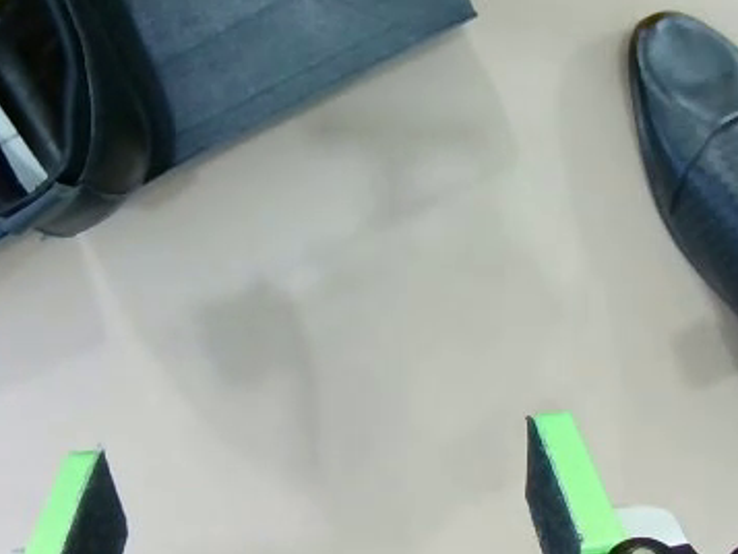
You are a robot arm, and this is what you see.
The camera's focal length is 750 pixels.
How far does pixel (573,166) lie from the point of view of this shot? around 36.2 centimetres
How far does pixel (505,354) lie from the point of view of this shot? around 37.2 centimetres
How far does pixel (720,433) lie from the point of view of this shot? around 37.0 centimetres
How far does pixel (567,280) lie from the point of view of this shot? around 36.7 centimetres
